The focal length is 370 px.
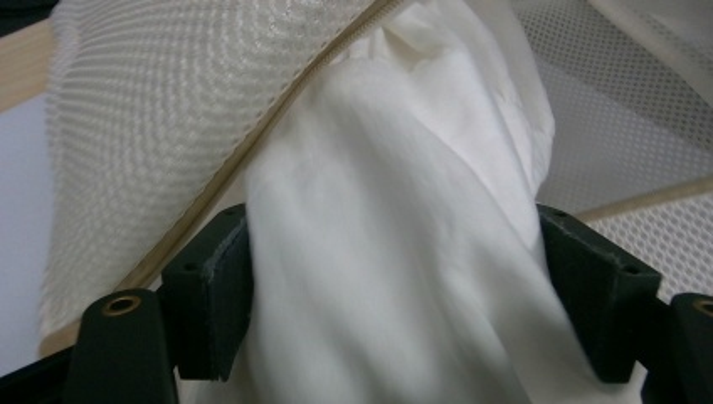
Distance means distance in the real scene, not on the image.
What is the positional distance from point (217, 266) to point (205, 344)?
0.050 feet

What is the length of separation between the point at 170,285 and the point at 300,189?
0.039 metres

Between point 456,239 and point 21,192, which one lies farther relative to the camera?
point 21,192

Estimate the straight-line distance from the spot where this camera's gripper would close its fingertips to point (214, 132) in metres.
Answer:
0.067

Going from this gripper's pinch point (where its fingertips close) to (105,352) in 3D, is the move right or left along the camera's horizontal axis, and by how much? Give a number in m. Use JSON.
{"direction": "left", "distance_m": 0.049}

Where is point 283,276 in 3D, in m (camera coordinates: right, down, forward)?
(-0.018, 0.018, 0.089)

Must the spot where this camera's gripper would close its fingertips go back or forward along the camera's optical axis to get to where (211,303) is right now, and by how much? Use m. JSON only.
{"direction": "back", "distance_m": 0.041}

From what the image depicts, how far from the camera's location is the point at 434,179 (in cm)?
8.4

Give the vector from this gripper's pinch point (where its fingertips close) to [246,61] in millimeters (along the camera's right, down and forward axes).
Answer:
(-44, -52, 1)

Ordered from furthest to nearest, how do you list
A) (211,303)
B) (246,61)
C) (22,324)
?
(22,324) → (246,61) → (211,303)

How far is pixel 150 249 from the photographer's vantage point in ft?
0.457

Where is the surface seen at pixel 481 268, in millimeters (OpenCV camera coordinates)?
(28, 15, 83)

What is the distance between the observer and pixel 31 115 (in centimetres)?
23.0

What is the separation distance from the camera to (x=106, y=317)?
2.56 inches

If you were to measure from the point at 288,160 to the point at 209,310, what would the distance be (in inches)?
1.83

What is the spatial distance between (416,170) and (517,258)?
3.0cm

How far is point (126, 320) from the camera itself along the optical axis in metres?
0.064

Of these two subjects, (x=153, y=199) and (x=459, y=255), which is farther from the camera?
(x=153, y=199)

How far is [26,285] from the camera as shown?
0.607 feet

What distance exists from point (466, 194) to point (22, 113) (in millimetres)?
283

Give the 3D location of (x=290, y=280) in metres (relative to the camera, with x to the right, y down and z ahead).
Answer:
(-0.016, 0.019, 0.089)

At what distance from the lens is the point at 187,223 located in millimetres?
139

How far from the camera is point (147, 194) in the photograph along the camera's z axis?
0.139 metres

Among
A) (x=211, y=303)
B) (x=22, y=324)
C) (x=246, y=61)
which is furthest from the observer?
(x=22, y=324)

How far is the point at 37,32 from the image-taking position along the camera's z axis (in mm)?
262

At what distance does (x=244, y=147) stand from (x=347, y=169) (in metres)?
0.049
